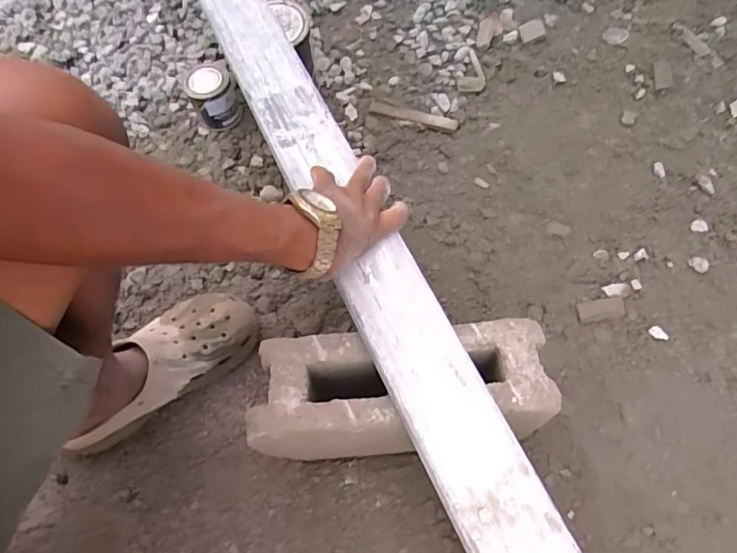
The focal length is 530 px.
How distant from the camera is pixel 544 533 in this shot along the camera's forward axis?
16.56 inches

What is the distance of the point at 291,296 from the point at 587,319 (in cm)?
41.9

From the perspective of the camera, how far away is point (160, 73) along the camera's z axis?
3.209ft

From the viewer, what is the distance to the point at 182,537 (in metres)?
0.63

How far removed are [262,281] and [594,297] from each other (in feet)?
1.57

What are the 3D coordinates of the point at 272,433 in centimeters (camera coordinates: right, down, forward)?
(-9.1, 14.8, 50.2)

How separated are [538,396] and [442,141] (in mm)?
517

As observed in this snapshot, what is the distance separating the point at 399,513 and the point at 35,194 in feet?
1.71

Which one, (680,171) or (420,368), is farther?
(680,171)

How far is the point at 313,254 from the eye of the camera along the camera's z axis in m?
0.44

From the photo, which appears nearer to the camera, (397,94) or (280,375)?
(280,375)

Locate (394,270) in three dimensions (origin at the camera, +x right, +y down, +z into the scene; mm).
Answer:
(25, -6, 523)

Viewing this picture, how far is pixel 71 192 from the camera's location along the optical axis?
288 millimetres

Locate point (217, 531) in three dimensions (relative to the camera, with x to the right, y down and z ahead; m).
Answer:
(-0.179, 0.301, 0.630)

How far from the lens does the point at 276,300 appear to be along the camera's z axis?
0.77 m

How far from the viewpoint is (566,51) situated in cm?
94.7

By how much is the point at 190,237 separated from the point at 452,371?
254 millimetres

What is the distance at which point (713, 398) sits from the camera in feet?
2.12

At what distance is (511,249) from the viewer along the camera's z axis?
31.44 inches

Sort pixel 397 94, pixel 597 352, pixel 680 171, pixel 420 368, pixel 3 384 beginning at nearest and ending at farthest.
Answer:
1. pixel 3 384
2. pixel 420 368
3. pixel 597 352
4. pixel 680 171
5. pixel 397 94

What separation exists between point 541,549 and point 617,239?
1.661ft

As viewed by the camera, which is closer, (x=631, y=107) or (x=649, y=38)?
(x=631, y=107)

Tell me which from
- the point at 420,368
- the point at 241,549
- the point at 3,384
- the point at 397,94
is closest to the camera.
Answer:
the point at 3,384
